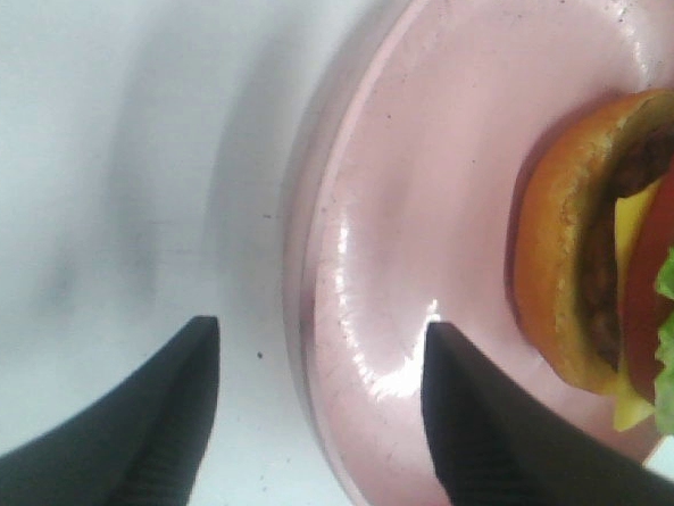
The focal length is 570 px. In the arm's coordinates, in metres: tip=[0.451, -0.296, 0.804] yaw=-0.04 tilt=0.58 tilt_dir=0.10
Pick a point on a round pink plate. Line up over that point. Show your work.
Round pink plate: pixel (419, 188)
Where the gripper would land: (264, 327)
Error right in the image ≈ 0.048 m
Error up in the image ≈ 0.032 m
Image right, in the arm's axes = (cos(yaw), sin(yaw)) = (cos(-0.04), sin(-0.04)) = (0.999, -0.040)
Image up, in the arm's axes = (-sin(yaw), cos(yaw)) = (0.040, 0.999)
Move = error right · image right + error up · image up = 0.048 · (0.999, -0.040) + 0.032 · (0.040, 0.999) = (0.049, 0.030) m
Target = tip + move = (0.451, -0.296) + (0.049, 0.030) = (0.500, -0.266) m
Length of the move = √(0.049² + 0.030²) = 0.057 m
Lined up to begin with (within 0.02 m)? 0.057 ≥ 0.02, so no
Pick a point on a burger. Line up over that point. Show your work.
Burger: pixel (601, 246)
Where the gripper would land: (264, 327)
Error right in the image ≈ 0.086 m
Error up in the image ≈ 0.017 m
Image right, in the arm's axes = (cos(yaw), sin(yaw)) = (cos(-0.04), sin(-0.04)) = (0.999, -0.040)
Image up, in the arm's axes = (-sin(yaw), cos(yaw)) = (0.040, 0.999)
Move = error right · image right + error up · image up = 0.086 · (0.999, -0.040) + 0.017 · (0.040, 0.999) = (0.087, 0.014) m
Target = tip + move = (0.451, -0.296) + (0.087, 0.014) = (0.538, -0.282) m
Length of the move = √(0.087² + 0.014²) = 0.088 m
Lined up to begin with (within 0.02 m)? 0.088 ≥ 0.02, so no
